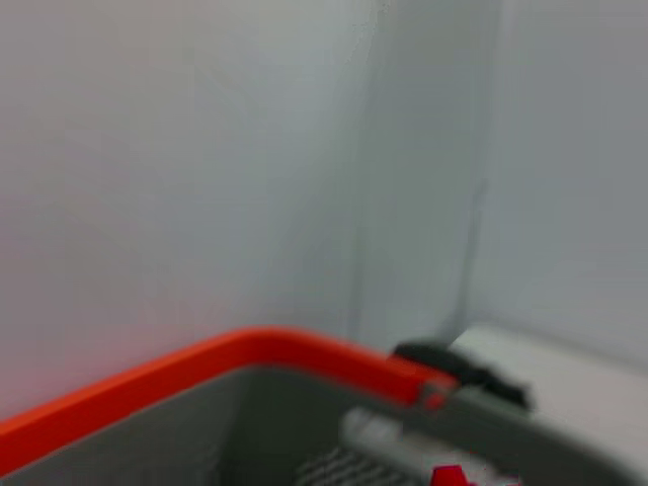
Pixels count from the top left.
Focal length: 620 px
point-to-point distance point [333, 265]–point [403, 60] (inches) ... 7.6
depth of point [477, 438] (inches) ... 13.4
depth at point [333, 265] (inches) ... 20.0
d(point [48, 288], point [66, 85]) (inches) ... 3.6
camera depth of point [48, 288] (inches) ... 11.3
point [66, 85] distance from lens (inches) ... 10.7
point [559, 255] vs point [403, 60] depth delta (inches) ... 11.4
